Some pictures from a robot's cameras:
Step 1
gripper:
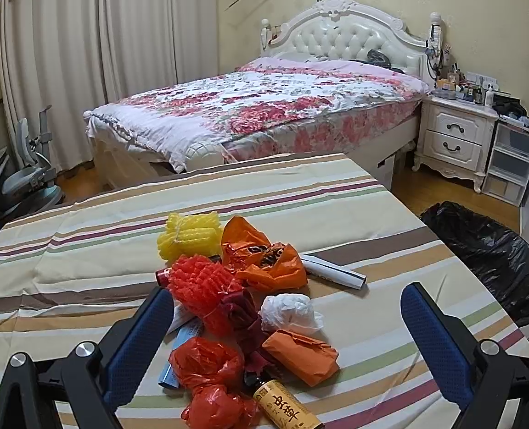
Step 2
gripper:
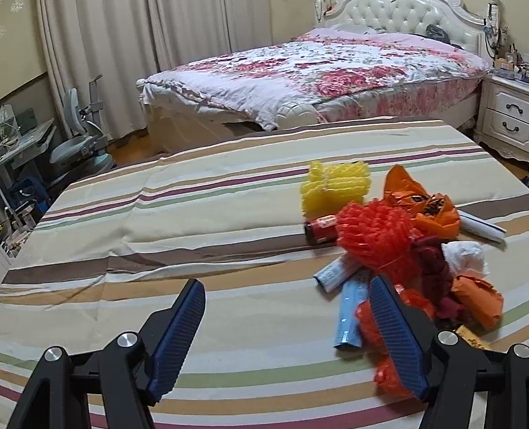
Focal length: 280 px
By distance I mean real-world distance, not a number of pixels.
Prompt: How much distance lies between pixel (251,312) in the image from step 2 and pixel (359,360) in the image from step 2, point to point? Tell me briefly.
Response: Estimated: 3.6 inches.

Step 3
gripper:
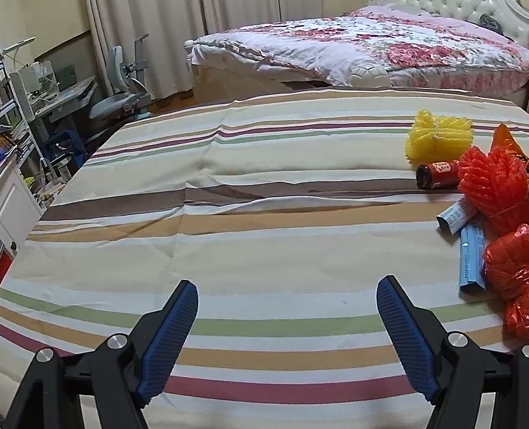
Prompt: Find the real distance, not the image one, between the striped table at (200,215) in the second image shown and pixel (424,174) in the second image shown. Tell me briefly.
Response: About 11.3 inches, straight-line.

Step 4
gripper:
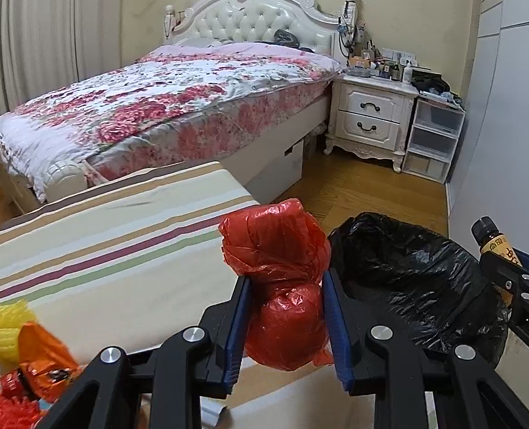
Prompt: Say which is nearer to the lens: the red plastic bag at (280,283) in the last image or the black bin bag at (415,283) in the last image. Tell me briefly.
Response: The red plastic bag, it seems.

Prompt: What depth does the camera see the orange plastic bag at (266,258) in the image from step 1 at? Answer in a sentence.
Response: The camera is 10.2 inches from the orange plastic bag at (266,258) in the image from step 1.

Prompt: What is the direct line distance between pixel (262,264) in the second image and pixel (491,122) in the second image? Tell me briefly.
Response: About 76.6 inches.

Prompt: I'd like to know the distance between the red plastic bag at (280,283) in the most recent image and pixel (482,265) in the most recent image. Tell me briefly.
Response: 5.9 inches or so.

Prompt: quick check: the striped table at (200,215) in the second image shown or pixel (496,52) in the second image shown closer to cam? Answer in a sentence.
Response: That's the striped table at (200,215) in the second image shown.

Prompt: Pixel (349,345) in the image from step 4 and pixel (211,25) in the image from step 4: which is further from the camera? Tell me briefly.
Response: pixel (211,25) in the image from step 4

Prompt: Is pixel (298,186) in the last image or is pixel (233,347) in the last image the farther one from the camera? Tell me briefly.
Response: I think pixel (298,186) in the last image.

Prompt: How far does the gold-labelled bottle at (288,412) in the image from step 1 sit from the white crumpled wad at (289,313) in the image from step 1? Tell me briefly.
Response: ~3.0 inches

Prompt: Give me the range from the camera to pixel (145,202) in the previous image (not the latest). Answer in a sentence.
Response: The camera is 10.8 inches from pixel (145,202) in the previous image (not the latest).

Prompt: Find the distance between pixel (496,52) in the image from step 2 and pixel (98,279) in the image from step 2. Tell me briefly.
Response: Estimated: 95.8 inches.

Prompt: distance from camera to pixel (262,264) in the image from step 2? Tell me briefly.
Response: 10.1 inches from the camera.

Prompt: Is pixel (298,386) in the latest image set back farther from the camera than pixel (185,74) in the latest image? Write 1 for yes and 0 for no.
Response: 0

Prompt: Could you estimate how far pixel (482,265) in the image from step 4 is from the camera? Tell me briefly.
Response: Approximately 5.9 inches.

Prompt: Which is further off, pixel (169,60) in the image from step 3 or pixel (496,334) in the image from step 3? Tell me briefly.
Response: Pixel (169,60) in the image from step 3 sits farther back.

